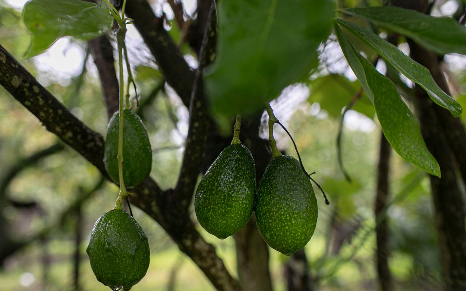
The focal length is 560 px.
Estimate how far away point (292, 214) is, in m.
0.570
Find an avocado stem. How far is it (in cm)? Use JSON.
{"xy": [120, 120], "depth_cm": 58.5}
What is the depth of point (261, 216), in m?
0.582
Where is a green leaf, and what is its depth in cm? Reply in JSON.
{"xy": [389, 109], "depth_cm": 56.1}
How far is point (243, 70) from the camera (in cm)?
36.3
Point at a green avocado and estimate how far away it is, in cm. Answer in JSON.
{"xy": [286, 206], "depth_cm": 57.1}
